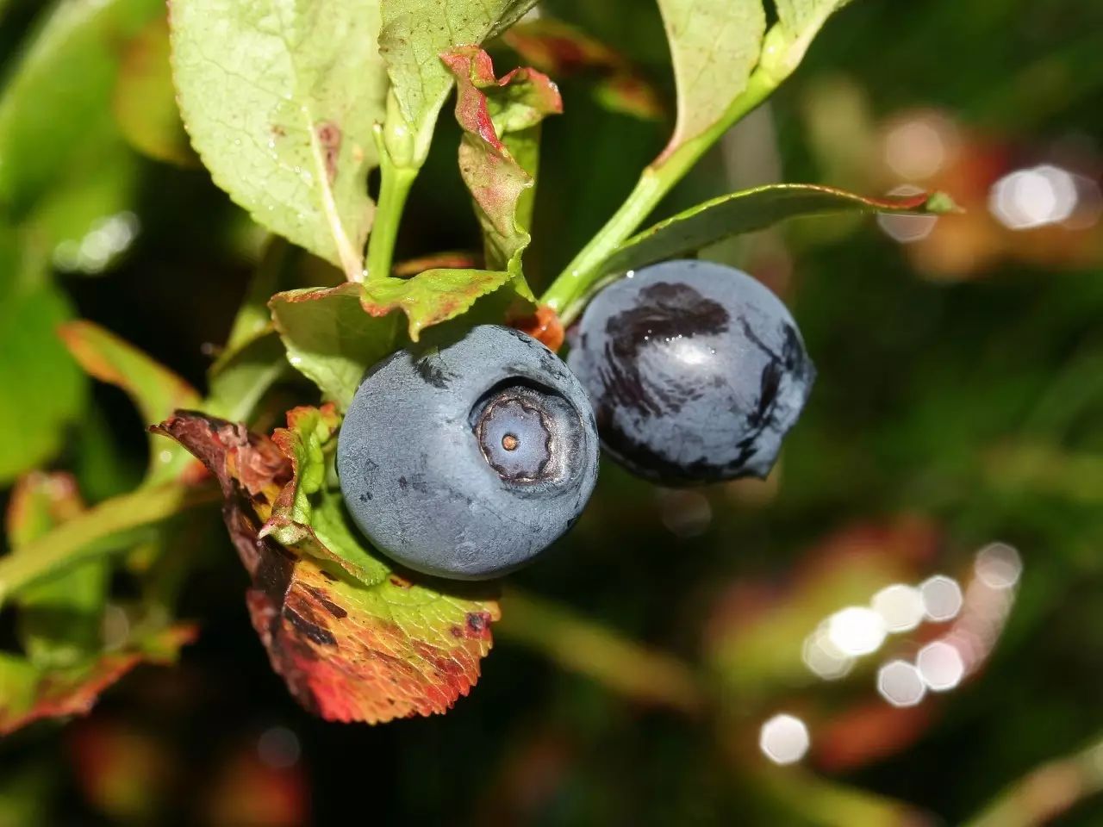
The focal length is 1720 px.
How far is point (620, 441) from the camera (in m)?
0.058
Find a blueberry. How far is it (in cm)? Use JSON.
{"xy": [468, 453], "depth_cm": 4.9}
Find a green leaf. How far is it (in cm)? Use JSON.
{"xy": [755, 217], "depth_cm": 5.5}
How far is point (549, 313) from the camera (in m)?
0.055
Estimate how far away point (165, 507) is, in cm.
6.0
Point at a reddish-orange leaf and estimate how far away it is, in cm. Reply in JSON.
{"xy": [337, 581], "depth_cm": 5.2}
